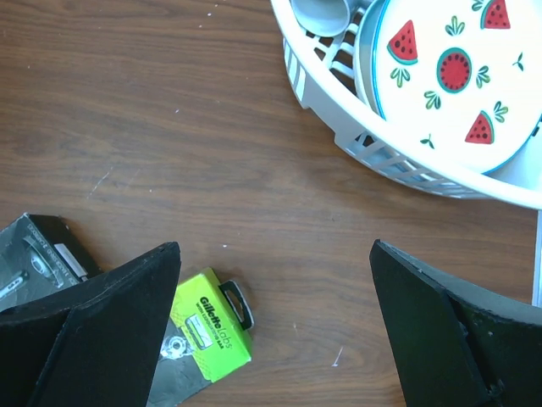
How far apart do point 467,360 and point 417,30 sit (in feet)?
1.008

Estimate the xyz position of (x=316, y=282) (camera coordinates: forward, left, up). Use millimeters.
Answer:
(384, -44, -85)

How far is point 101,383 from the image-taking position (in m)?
0.084

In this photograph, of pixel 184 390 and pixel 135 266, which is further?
pixel 184 390

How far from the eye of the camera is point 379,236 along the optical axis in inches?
15.42

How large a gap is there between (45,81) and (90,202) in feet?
0.498

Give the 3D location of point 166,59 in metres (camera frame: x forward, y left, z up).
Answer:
(0.393, 0.132, 0.177)

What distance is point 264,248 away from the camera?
0.383 m

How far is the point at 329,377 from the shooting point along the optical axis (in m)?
0.377

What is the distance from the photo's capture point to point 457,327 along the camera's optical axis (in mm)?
79

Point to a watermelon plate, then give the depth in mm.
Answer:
(457, 76), 317 mm

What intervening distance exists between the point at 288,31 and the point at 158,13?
24.5cm

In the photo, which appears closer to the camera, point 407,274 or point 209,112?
point 407,274

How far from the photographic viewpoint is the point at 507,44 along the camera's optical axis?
1.066 feet

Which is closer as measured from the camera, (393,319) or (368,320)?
(393,319)

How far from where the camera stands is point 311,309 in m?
0.381

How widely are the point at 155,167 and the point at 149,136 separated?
38 mm

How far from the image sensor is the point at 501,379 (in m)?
0.065
